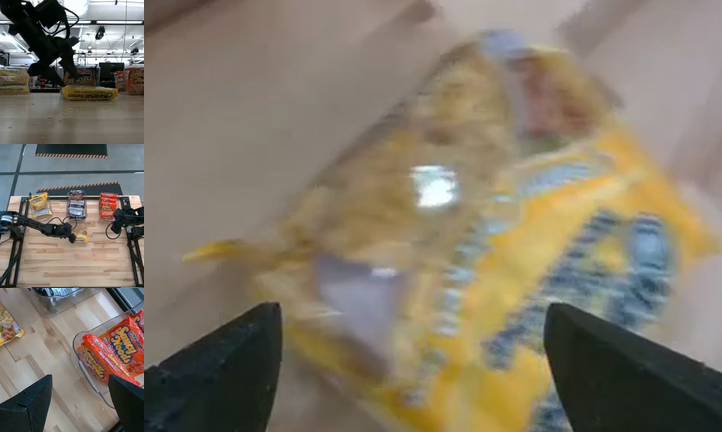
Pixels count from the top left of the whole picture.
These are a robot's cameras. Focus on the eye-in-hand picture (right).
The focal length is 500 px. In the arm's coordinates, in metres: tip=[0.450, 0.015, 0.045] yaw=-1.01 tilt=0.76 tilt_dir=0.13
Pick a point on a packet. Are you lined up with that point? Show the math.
Packet: at (491, 277)
Going straight down, the gripper lands at: (394, 331)
Error right in the image ≈ 0.028 m
Error up in the image ≈ 0.015 m
Image right, in the arm's axes = (cos(yaw), sin(yaw)) = (cos(-1.01), sin(-1.01)) = (0.532, -0.847)
Image up, in the arm's axes = (-sin(yaw), cos(yaw)) = (0.847, 0.532)
Move = error right * image right + error up * image up = 0.028 * (0.532, -0.847) + 0.015 * (0.847, 0.532) = (0.028, -0.016) m
New position = tip + move = (0.450, 0.015) + (0.028, -0.016) = (0.478, -0.001) m
Distance to move = sqrt(0.028^2 + (-0.016)^2) = 0.032 m
Lined up (within 0.02 m)? 0.032 >= 0.02, so no
